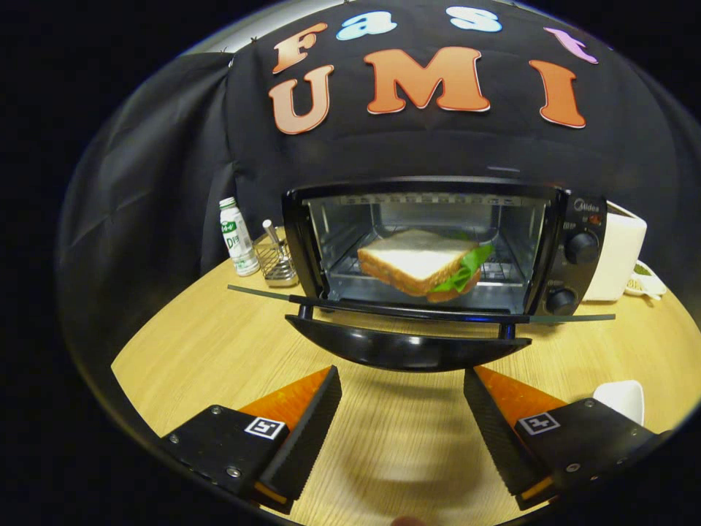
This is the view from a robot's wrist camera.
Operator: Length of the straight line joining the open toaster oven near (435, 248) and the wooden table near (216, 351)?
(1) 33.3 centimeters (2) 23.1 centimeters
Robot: (1) 33.3 centimeters
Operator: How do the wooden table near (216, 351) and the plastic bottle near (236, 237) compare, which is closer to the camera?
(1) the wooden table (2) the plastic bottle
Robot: (1) the wooden table
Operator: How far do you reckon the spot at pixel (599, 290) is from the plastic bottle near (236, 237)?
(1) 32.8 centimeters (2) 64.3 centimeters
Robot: (2) 64.3 centimeters
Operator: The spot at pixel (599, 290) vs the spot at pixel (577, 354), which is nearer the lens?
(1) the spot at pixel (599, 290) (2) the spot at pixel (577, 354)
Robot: (2) the spot at pixel (577, 354)
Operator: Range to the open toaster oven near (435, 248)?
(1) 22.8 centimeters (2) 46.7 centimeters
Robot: (1) 22.8 centimeters
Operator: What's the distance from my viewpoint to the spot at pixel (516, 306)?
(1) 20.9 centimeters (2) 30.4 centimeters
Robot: (1) 20.9 centimeters
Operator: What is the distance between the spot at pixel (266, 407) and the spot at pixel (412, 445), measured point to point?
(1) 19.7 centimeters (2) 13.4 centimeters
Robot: (2) 13.4 centimeters
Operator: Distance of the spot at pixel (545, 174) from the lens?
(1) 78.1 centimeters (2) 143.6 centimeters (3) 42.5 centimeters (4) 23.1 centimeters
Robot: (3) 42.5 centimeters
